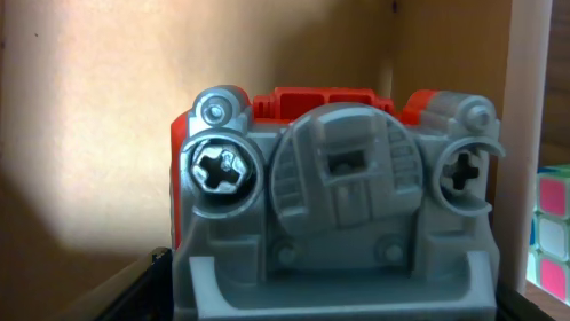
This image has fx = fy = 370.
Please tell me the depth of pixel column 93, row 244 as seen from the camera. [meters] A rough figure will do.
approx. 0.18 meters
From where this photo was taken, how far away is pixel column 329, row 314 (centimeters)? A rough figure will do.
approx. 7 centimeters
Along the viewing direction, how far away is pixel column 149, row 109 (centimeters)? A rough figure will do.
approx. 18 centimeters
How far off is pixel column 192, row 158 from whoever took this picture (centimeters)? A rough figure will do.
approx. 7 centimeters
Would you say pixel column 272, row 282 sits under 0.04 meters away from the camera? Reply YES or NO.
NO
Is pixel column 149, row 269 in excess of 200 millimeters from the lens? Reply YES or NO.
NO
